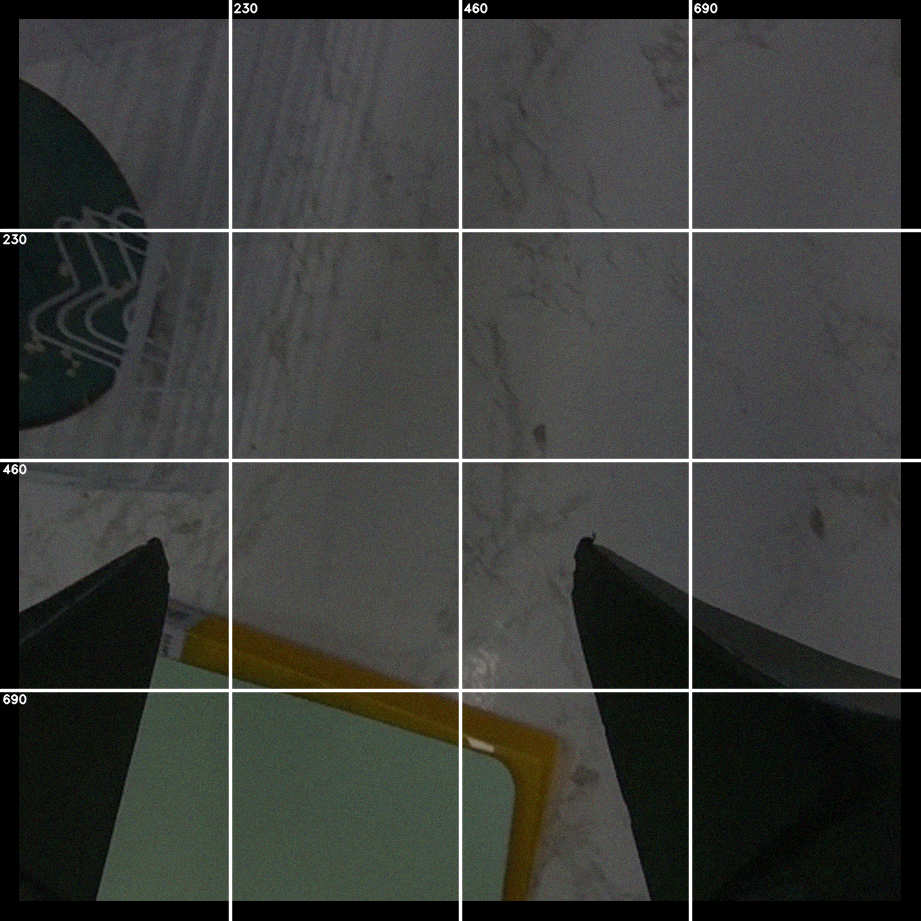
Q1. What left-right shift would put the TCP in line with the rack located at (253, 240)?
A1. 0.082 meters to the left

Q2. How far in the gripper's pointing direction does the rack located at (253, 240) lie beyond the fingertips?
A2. 0.360 meters

